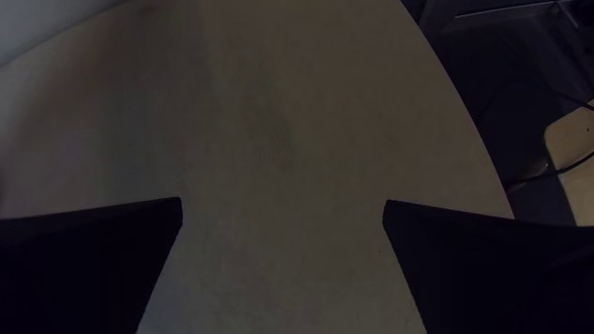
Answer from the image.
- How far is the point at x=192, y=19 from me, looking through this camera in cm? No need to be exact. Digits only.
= 35
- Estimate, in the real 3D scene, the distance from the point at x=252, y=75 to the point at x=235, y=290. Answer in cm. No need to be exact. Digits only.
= 21
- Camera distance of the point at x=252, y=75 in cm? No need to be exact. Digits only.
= 32
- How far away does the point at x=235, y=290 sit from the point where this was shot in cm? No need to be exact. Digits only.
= 26
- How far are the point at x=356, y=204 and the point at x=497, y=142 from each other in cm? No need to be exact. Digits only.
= 123
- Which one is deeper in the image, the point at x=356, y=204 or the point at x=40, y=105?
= point at x=40, y=105
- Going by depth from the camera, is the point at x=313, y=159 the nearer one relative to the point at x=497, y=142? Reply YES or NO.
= YES
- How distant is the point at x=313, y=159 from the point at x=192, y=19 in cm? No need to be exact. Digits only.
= 23
